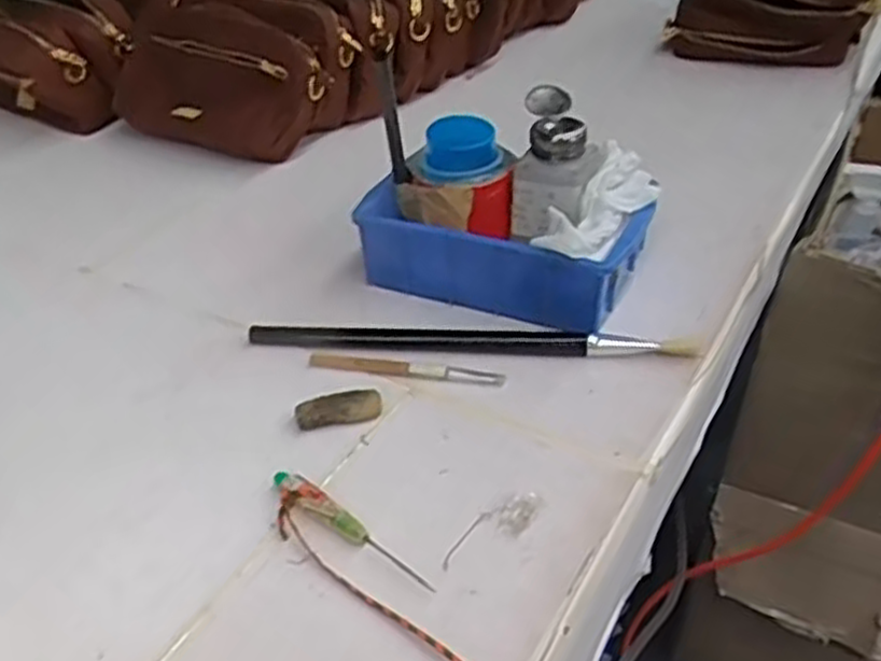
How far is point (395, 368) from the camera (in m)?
0.552
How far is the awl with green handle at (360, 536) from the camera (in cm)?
45.2
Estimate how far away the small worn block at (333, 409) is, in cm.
52.7
